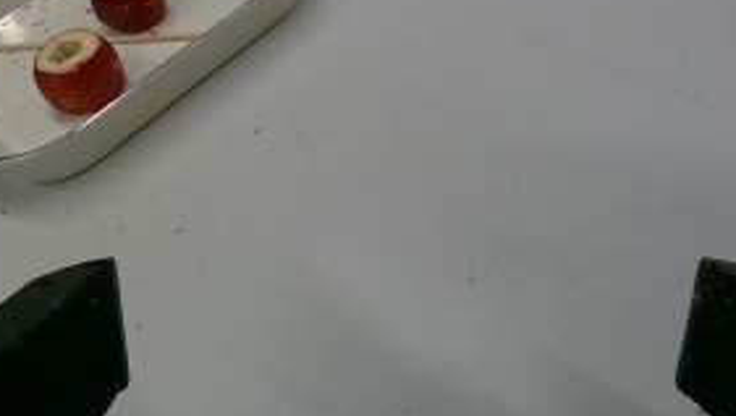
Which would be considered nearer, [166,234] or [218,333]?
[218,333]

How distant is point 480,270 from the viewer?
143 mm

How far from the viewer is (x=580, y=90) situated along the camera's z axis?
179mm

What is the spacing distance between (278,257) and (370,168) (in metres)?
0.039

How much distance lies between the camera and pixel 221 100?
8.10 inches

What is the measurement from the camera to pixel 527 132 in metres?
0.171

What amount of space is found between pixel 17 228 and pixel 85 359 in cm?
12.8

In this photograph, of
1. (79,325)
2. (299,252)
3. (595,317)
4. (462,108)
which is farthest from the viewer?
(462,108)

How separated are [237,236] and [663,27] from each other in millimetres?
153

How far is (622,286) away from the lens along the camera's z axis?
0.440 feet

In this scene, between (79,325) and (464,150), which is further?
(464,150)

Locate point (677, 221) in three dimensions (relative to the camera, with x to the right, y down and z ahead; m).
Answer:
(0.076, 0.003, 0.143)

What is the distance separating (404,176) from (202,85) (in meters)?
0.093

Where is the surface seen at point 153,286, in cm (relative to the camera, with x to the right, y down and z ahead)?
(-6.0, 2.2, 15.6)

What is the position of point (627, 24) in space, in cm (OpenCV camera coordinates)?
(8.6, -6.1, 19.5)

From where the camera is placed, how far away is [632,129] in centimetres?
16.5

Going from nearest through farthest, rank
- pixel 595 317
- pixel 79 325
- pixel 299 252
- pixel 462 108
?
pixel 79 325 < pixel 595 317 < pixel 299 252 < pixel 462 108

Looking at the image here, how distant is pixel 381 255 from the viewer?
0.151 metres

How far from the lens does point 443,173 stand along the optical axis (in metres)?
0.166

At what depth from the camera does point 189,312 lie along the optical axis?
148mm

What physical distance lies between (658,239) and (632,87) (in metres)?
0.057

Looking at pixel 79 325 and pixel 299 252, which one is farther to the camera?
pixel 299 252

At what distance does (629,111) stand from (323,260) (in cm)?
10.0
